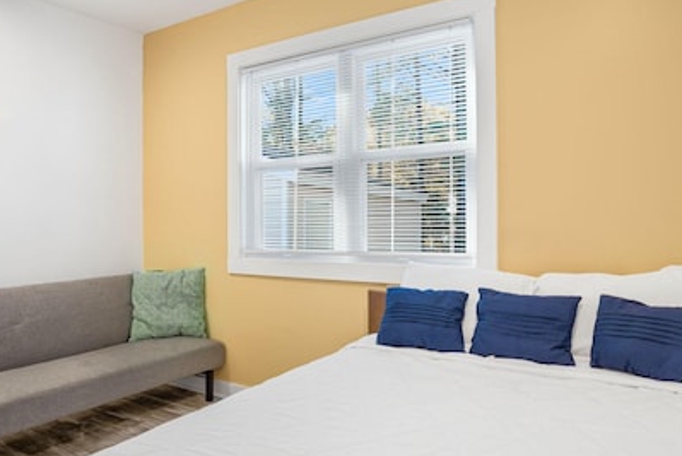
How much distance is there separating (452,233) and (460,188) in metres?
0.25

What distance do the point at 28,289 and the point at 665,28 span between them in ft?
12.5

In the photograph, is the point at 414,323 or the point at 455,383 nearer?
the point at 455,383

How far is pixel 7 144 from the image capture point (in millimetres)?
3250

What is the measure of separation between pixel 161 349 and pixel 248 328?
0.60 metres

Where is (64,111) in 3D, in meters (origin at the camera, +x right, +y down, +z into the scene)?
(-2.03, -0.85, 3.57)

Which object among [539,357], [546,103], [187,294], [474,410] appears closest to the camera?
[474,410]

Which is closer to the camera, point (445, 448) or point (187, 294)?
point (445, 448)

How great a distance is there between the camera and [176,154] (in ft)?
12.8

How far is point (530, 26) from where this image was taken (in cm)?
252

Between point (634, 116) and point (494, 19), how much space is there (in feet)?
2.82

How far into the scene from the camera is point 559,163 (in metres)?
2.46

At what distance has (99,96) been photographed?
381 cm

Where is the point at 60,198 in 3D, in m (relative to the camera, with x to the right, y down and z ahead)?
(-2.04, -0.21, 3.54)

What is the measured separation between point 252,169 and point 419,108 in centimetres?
133

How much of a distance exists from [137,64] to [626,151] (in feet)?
12.0

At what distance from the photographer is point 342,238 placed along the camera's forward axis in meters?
3.17

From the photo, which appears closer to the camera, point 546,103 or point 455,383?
point 455,383

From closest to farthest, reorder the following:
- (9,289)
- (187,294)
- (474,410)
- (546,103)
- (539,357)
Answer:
(474,410)
(539,357)
(546,103)
(9,289)
(187,294)

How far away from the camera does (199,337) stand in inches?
143

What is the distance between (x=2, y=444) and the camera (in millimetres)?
2827

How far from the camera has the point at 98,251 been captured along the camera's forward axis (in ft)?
12.4

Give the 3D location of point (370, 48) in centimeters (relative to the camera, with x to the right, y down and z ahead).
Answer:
(18, -111, 304)
